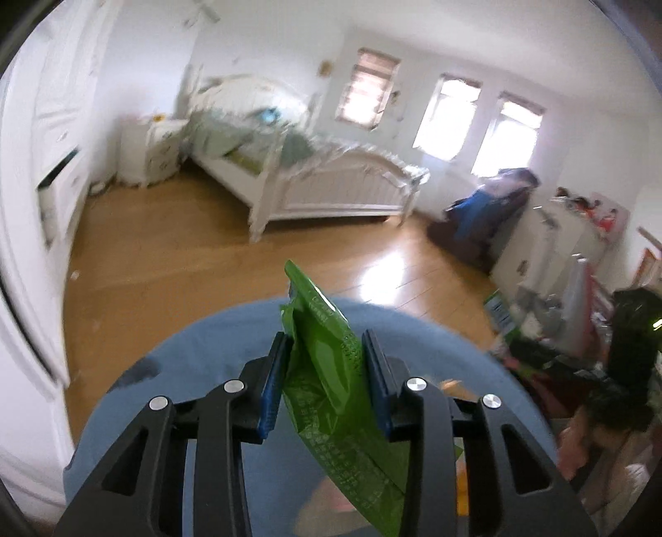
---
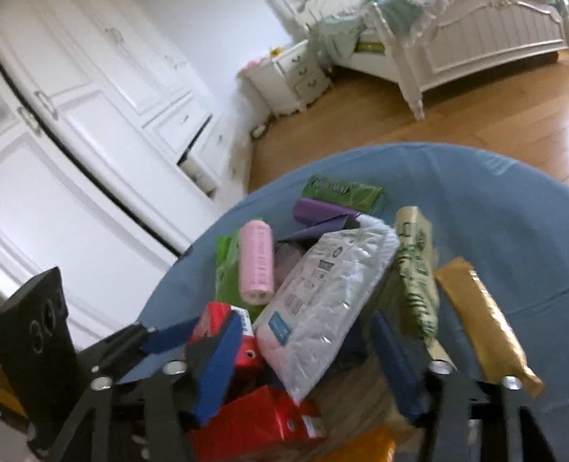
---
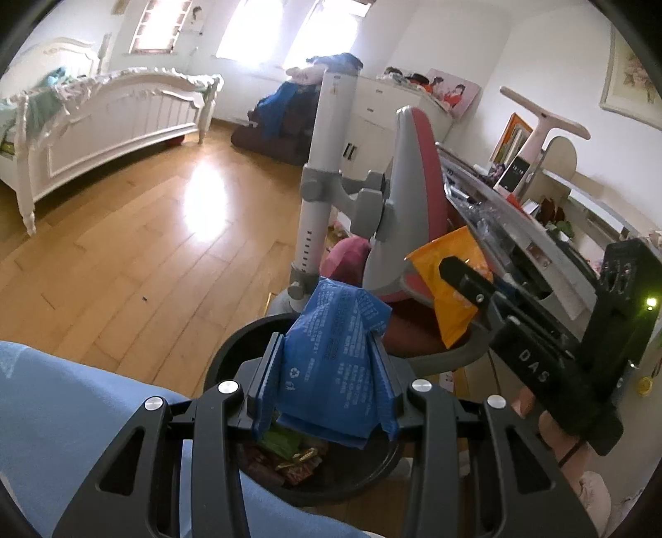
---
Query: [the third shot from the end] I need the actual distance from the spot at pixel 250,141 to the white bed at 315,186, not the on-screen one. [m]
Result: They're about 0.54 meters apart.
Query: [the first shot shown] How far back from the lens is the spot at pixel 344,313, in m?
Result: The spot at pixel 344,313 sits about 0.33 meters away.
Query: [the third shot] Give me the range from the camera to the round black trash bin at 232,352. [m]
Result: It's roughly 0.30 meters from the lens.
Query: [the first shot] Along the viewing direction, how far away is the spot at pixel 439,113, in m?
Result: I'd say 2.97 meters.
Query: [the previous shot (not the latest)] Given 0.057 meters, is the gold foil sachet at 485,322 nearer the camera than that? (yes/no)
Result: No.
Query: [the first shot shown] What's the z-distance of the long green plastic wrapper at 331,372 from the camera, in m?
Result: About 0.10 meters from the camera.
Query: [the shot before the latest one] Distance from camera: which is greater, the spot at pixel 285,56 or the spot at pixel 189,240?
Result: The farther one is the spot at pixel 285,56.
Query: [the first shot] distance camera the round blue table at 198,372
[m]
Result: 0.19 meters or so.
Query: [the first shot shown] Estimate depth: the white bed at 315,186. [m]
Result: Close to 1.59 meters.
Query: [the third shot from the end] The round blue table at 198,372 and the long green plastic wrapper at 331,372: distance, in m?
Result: Best guess: 0.15 meters.
